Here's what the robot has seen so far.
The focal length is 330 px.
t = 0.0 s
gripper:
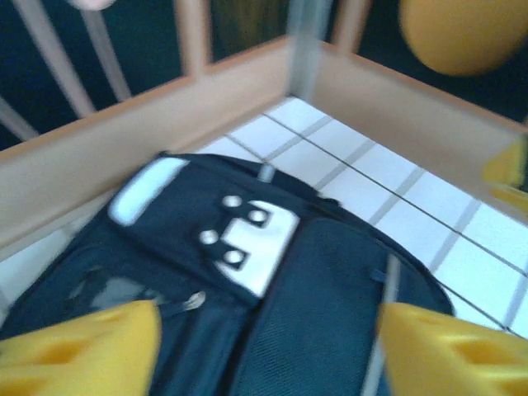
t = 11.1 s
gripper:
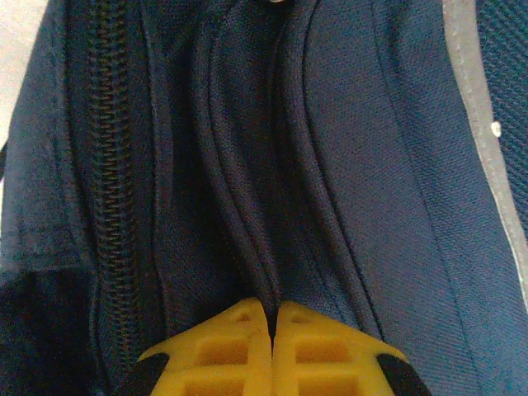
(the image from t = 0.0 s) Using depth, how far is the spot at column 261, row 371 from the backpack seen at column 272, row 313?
Around 5.0 cm.
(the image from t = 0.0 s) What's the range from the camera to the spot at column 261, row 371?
Close to 26.9 cm.
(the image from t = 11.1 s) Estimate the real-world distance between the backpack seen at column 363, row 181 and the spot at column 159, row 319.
Best guess: 7.3 cm.
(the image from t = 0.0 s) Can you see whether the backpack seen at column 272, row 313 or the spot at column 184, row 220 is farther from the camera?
It would be the spot at column 184, row 220.
